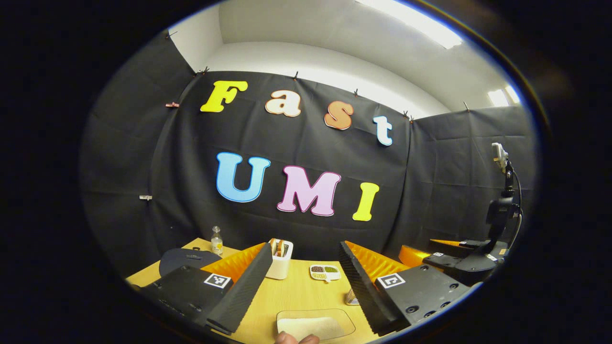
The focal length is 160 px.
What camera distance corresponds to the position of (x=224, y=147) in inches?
32.49

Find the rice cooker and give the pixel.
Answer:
(186, 260)

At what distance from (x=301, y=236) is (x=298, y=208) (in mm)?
204

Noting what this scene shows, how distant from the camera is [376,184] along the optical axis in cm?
93.8

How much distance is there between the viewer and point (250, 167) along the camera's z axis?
85.1 cm

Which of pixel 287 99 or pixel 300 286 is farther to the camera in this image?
pixel 287 99

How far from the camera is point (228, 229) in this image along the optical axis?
0.789 m

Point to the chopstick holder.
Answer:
(352, 298)

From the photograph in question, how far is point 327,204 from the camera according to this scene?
0.887m

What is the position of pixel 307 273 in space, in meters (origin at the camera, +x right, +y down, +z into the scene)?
(-0.003, 0.573, 0.638)

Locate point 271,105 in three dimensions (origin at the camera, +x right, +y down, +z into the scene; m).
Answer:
(-0.238, -0.518, 0.886)

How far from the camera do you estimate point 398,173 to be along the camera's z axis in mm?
968

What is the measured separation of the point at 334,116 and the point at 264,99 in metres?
0.485

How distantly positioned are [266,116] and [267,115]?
0.016 metres

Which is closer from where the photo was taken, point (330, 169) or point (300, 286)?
point (300, 286)

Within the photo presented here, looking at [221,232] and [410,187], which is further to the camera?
[410,187]

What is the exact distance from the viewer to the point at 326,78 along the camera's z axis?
3.106 ft

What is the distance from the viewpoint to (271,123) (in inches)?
34.83

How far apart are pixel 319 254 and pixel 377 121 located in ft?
3.654
